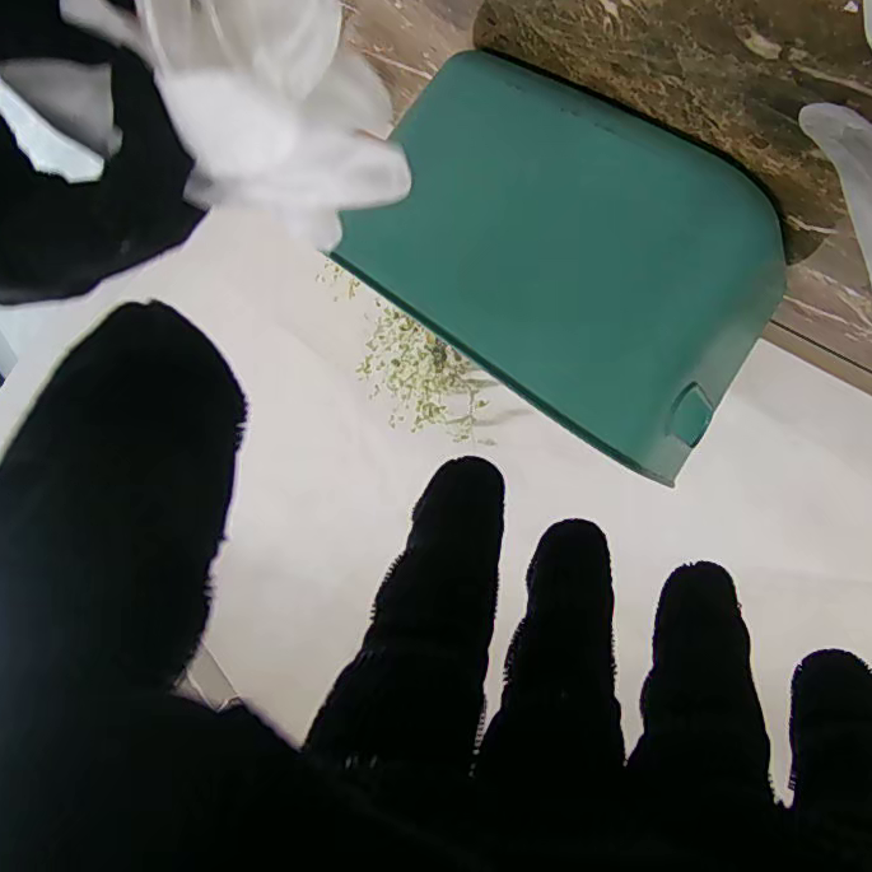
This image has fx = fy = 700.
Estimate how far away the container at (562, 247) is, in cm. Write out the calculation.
Physical size ≈ 14.6 cm
Opposite edges: (493, 374), (648, 120)
Apparent size = √((648 - 493)² + (374 - 120)²) = 298 px
Depth = focal length · physical size / apparent size = 700 · 14.6 / 298 = 34.3 cm
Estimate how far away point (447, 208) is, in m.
0.37
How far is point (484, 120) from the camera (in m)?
0.37
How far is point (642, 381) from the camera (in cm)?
32.9
